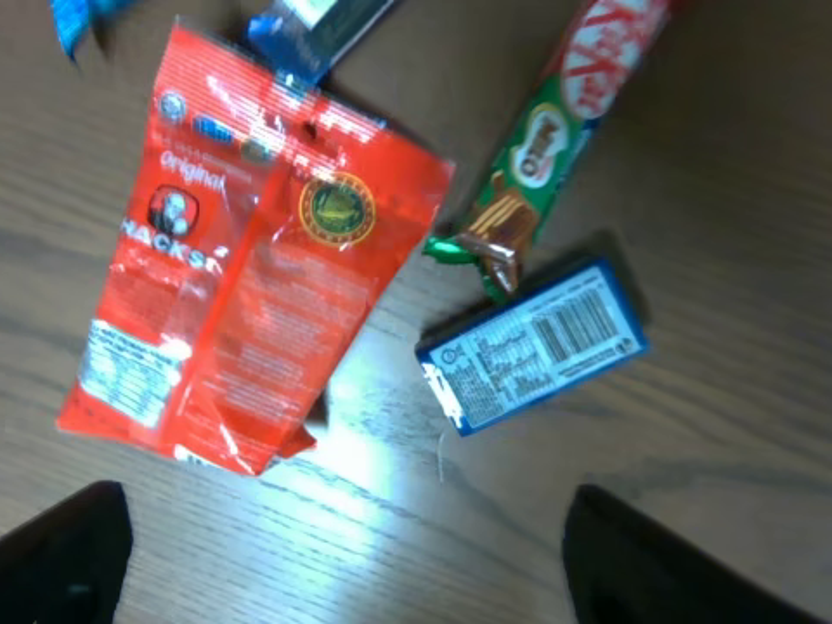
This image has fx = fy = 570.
**Question:** I want to know how far the packet near 286,200 is from the camera. [inches]
**Answer:** 8.2 in

**Question:** Tell me the sideways offset of the packet near 286,200 relative to the end effector. [inches]
**Answer:** left: 0.8 in

**Question:** From the gripper's perspective, how far above or below its aim is the packet near 286,200? [inches]
**Answer:** up: 0.7 in

